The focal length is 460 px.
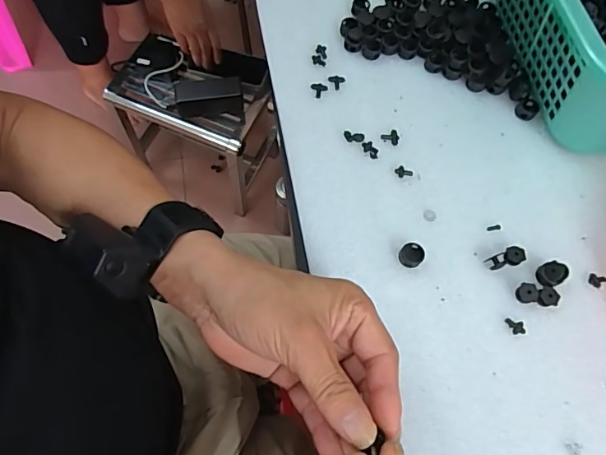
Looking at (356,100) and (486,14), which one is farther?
(486,14)

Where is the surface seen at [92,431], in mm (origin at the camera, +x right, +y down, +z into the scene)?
(-154, 149, 330)

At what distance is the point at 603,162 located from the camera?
40.2 cm

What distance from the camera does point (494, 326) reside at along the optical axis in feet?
1.093

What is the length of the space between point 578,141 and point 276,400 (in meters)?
0.426

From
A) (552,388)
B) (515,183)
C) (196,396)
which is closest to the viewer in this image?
(552,388)

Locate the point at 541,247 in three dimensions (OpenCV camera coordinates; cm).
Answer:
(17.9, 1.5, 35.8)

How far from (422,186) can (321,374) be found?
0.193m

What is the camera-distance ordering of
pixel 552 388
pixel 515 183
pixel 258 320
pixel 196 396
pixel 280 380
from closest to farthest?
pixel 258 320 < pixel 280 380 < pixel 552 388 < pixel 515 183 < pixel 196 396

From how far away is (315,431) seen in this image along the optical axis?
260 mm

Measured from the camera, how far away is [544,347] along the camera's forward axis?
329 mm

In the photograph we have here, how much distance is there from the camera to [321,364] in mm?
244

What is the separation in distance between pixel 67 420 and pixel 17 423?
0.041 meters

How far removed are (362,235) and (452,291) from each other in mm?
76

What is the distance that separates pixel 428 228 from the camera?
14.24 inches

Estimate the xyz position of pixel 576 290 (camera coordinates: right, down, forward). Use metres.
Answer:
(0.198, 0.046, 0.346)

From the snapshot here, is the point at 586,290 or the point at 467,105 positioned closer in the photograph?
the point at 586,290

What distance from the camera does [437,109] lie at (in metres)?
0.407

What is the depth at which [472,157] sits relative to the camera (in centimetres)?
39.1

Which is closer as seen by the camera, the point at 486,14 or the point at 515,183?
the point at 515,183

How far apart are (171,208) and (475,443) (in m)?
0.247

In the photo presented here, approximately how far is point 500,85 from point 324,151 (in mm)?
163

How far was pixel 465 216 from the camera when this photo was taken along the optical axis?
0.367 metres
